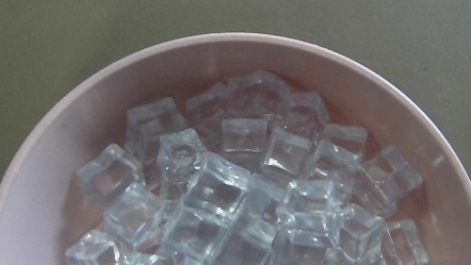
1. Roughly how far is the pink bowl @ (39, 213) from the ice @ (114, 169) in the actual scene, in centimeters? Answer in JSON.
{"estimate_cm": 3.7}
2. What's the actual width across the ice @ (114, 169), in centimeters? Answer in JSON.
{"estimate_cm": 2.9}
